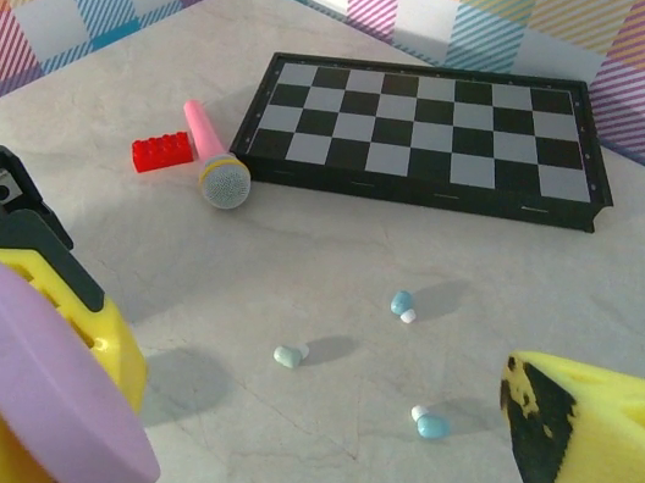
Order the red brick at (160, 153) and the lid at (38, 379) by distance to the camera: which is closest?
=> lid
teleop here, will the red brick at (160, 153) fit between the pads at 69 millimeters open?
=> yes
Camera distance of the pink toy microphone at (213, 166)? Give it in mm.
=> 467
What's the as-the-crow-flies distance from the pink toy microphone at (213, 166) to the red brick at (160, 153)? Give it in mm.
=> 93
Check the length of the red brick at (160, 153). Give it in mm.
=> 66
